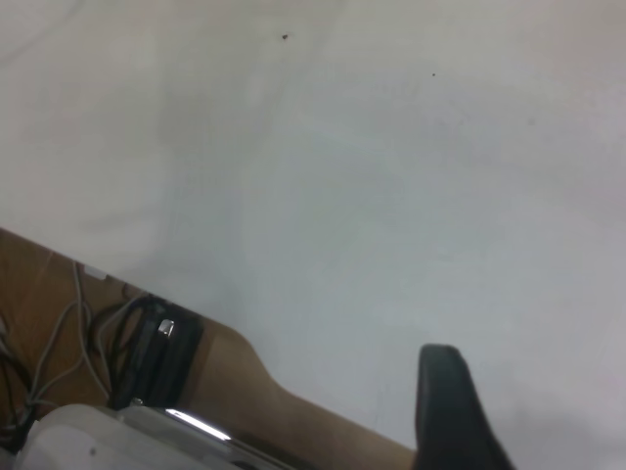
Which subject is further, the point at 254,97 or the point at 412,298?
the point at 254,97

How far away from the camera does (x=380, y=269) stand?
1.452 feet

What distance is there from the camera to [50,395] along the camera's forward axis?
1482 mm

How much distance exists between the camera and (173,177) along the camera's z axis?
0.495 metres

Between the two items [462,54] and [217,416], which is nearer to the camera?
[462,54]

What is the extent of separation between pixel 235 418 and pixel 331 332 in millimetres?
1013

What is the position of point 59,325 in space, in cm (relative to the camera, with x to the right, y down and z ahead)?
(-62.7, 21.6, 151.4)

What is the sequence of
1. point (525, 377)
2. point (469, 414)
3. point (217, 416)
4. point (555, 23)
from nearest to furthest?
point (469, 414), point (525, 377), point (555, 23), point (217, 416)

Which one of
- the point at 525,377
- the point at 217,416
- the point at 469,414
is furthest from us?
the point at 217,416

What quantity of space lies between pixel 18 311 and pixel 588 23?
1503 mm

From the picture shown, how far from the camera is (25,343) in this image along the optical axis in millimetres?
1531

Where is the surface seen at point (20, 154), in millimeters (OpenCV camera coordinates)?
(-253, -76, 529)

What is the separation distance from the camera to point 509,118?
17.81 inches

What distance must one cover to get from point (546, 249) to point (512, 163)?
2.71 inches

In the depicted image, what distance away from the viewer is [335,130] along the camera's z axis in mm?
477

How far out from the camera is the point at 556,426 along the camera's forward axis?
395mm

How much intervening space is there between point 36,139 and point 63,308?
3.621ft

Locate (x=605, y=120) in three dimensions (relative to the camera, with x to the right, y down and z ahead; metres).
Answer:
(0.218, -0.087, 0.438)

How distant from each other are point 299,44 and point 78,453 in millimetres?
657

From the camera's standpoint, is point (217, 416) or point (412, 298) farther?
point (217, 416)

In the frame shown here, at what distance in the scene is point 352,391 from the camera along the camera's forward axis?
1.393 ft

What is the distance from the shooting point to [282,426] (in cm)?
134.4

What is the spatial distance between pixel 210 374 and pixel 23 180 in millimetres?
963
